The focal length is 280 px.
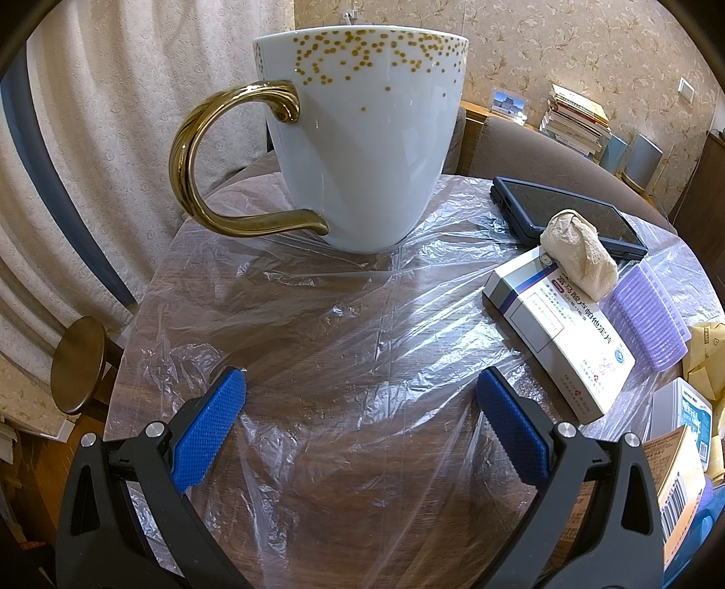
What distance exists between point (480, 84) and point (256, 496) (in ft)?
4.401

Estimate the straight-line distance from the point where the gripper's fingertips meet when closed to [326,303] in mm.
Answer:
35

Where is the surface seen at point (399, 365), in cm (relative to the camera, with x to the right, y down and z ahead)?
(1.7, 2.9, 11.5)

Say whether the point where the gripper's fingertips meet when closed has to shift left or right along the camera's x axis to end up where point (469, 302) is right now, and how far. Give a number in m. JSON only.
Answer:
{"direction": "right", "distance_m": 0.056}

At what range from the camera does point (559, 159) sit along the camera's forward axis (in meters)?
0.687

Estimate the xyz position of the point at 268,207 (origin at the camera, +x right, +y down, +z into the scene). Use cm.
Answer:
(-6.2, -6.1, 17.7)

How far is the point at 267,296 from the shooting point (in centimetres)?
13.5

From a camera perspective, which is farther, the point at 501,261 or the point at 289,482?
the point at 501,261

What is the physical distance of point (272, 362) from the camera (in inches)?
4.53

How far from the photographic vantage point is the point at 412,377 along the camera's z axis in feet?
0.367

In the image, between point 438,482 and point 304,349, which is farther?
point 304,349

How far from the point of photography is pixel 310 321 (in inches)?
5.00

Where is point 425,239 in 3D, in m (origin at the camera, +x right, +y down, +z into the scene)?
(0.039, -0.034, 0.159)

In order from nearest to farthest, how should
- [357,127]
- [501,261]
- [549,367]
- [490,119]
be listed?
[357,127] → [549,367] → [501,261] → [490,119]

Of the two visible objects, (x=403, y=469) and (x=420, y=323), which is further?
(x=420, y=323)

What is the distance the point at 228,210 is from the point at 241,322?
0.323 ft

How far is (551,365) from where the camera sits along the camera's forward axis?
0.357 feet

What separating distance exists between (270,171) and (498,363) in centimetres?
127.4

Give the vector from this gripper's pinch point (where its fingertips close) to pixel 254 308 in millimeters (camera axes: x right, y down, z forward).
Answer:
(-51, -29, 0)

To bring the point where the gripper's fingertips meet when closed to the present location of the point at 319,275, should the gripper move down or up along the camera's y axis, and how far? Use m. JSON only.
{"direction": "up", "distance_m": 0.046}

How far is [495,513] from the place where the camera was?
7.5 centimetres

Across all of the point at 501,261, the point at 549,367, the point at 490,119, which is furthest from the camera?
the point at 490,119

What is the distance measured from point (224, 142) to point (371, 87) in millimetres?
1278

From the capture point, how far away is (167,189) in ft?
2.873

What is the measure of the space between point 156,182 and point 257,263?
3.529ft

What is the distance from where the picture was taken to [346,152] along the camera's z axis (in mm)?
93

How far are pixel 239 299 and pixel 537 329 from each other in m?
0.147
